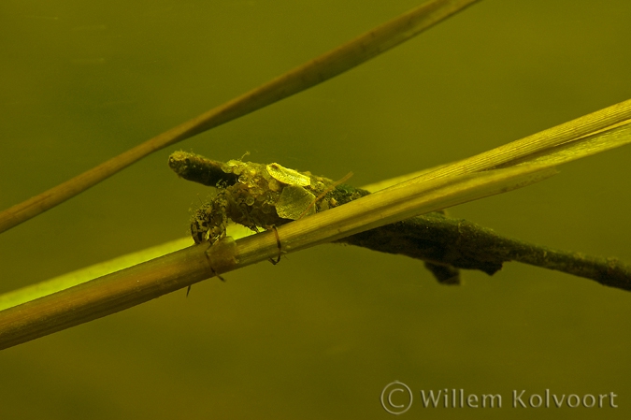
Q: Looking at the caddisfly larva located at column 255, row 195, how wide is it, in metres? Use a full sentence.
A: The span of the caddisfly larva located at column 255, row 195 from edge to edge is 0.005 m.
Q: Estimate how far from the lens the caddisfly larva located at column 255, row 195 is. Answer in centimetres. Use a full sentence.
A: In camera coordinates, the caddisfly larva located at column 255, row 195 has a depth of 4.4 cm.
